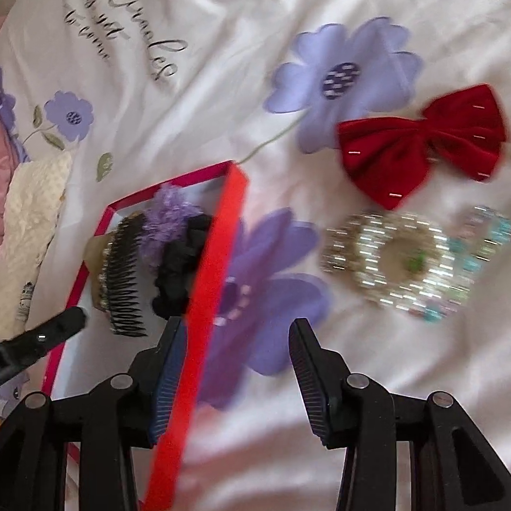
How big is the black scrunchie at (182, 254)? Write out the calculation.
Real size: about 8.0 cm
Edges: (164, 318), (192, 217)
Size in pixels = sqrt((192 - 164)^2 + (318 - 217)^2) = 105 px
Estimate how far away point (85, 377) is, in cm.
26.7
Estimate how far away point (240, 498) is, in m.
0.128
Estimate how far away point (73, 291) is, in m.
0.318
